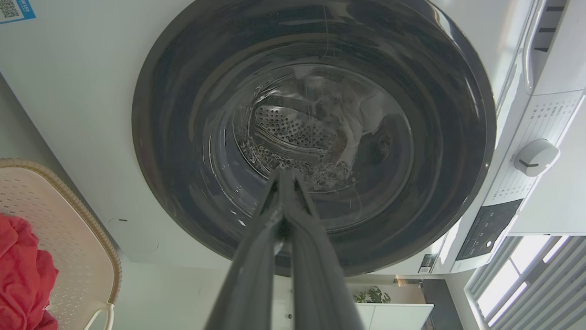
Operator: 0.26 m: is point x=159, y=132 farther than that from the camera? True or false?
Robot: True.
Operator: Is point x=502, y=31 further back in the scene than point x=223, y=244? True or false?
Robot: False.
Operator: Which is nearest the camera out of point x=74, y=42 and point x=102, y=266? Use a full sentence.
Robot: Out of point x=74, y=42 and point x=102, y=266, closest to the camera is point x=74, y=42.
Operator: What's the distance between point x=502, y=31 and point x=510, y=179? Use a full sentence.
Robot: The distance separating point x=502, y=31 and point x=510, y=179 is roughly 0.200 m.
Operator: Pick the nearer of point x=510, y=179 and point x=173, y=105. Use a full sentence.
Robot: Point x=510, y=179 and point x=173, y=105 differ in depth, and the closer of them is point x=173, y=105.
